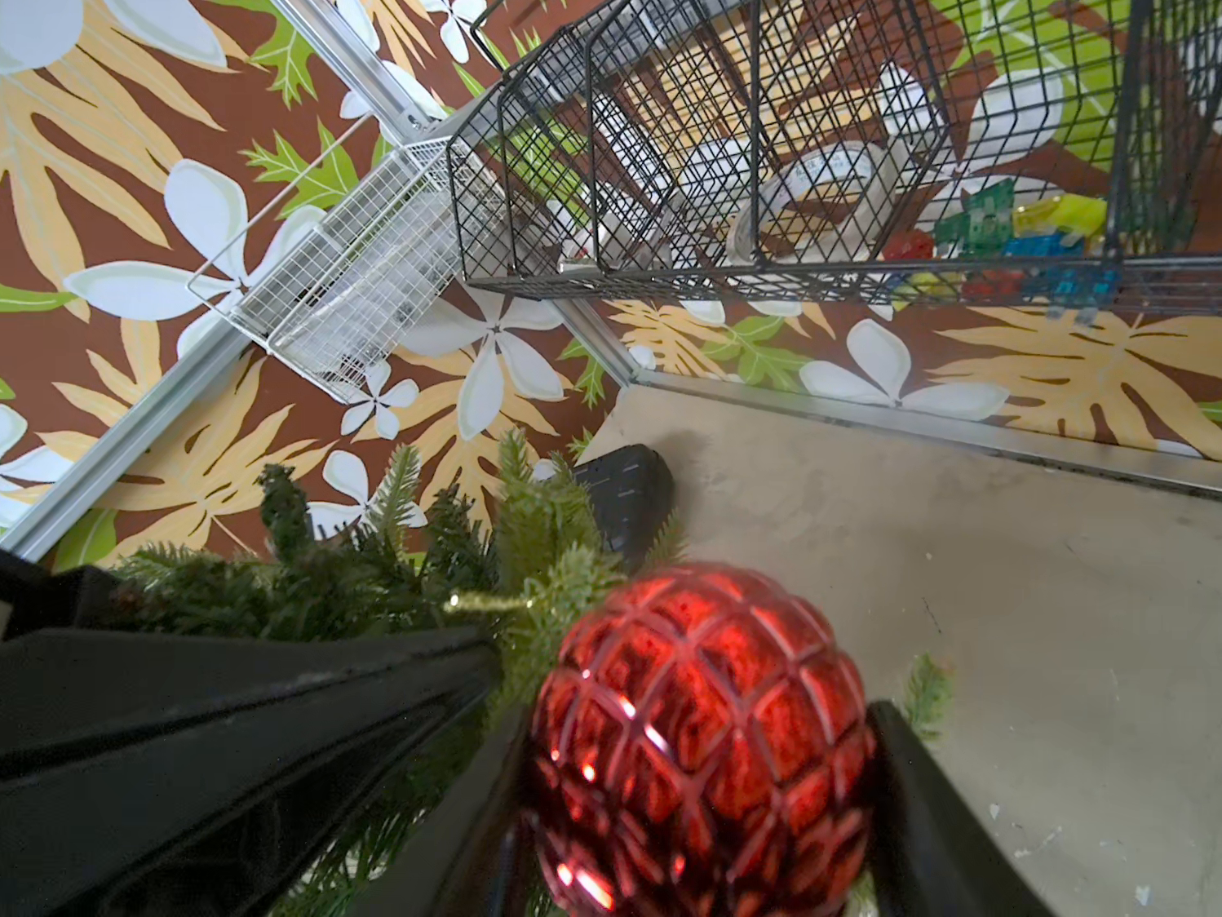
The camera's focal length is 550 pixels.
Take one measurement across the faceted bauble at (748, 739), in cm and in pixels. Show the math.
Actual size ≈ 5.0 cm
Opposite edges: (529, 739), (875, 739)
Size in the image = 875 - 529 = 346 px
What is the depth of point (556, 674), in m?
0.083
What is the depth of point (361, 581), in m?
0.170
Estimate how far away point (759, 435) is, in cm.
63.8
